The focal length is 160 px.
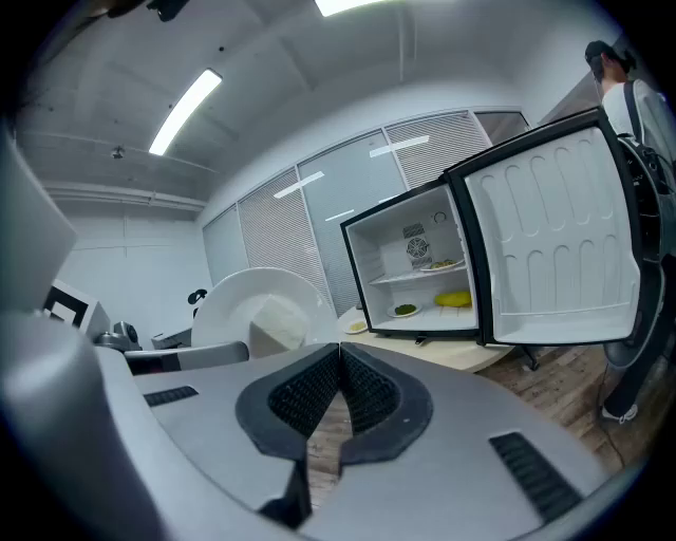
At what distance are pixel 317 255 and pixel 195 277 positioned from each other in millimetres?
2342

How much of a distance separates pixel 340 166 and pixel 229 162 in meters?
2.075

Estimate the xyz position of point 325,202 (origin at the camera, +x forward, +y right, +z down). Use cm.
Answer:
(166.1, -14.7, -70.2)

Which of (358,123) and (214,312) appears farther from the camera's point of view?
(358,123)

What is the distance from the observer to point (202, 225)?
7.995 feet

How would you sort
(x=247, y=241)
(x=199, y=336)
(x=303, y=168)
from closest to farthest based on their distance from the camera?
(x=199, y=336)
(x=303, y=168)
(x=247, y=241)

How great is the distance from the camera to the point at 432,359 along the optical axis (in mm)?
376

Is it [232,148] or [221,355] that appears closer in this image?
[221,355]

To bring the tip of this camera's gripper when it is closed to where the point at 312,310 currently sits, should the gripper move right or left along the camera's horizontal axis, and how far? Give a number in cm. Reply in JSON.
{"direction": "left", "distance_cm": 2.1}

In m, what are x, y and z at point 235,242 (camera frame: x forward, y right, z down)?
(2.158, -1.581, -0.371)

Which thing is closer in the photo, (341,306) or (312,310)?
(312,310)

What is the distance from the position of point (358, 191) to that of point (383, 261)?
3.616 ft

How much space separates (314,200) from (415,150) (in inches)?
47.25

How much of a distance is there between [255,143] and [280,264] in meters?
1.956

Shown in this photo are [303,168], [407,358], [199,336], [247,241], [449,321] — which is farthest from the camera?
[247,241]

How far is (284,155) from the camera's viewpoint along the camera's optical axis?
69.89 inches

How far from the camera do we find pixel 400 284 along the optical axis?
69.7cm

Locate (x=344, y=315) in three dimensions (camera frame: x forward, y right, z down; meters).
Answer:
(0.982, 0.034, 0.306)

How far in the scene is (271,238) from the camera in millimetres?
1923

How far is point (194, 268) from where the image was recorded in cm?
226.0

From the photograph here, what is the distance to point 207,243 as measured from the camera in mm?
2424

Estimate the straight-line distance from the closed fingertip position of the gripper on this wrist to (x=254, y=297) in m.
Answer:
0.091

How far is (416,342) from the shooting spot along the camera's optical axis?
17.79 inches

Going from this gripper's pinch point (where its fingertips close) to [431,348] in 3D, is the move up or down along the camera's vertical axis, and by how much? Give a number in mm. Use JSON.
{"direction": "down", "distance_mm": 199}

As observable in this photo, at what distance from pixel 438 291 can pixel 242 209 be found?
8.288 feet

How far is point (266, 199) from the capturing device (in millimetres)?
1907

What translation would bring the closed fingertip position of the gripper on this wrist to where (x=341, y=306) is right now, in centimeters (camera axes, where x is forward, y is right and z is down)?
(160.5, 3.2, 38.4)
